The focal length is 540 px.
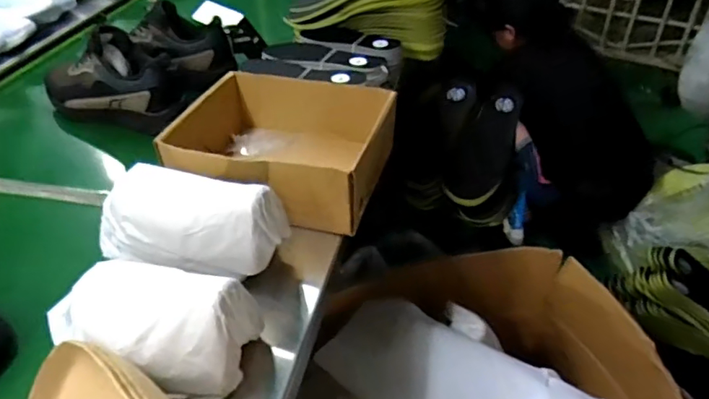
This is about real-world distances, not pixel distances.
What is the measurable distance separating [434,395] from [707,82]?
139.1 cm

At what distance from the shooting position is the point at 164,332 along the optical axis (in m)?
0.484

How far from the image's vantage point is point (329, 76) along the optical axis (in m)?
0.823

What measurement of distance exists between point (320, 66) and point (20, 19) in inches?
27.69

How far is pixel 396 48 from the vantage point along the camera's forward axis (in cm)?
98.2

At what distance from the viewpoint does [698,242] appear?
1.351 m

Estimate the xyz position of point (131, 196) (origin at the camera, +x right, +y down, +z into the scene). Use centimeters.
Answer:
(-24.8, -0.4, 59.6)

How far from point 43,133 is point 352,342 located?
69.0cm

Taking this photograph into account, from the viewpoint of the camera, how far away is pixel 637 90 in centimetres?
228.9

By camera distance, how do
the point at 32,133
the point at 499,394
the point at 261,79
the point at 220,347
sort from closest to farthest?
the point at 220,347 → the point at 499,394 → the point at 261,79 → the point at 32,133

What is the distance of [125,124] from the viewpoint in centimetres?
89.5

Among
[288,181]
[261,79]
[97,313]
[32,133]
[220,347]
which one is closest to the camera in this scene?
[220,347]

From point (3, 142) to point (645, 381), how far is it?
1.191m

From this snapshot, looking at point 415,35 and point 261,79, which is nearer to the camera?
point 261,79

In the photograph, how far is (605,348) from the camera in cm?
93.3

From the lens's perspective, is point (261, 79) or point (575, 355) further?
point (575, 355)

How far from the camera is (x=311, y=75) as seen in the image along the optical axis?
836mm

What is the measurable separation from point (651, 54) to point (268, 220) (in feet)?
6.810

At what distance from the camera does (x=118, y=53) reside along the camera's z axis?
899 mm

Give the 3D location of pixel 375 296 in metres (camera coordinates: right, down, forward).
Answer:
(0.040, 0.187, 1.037)

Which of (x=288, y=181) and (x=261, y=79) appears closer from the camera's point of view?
(x=288, y=181)

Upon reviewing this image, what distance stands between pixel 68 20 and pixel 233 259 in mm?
970

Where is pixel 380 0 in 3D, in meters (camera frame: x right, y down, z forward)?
(0.048, -0.365, 0.985)
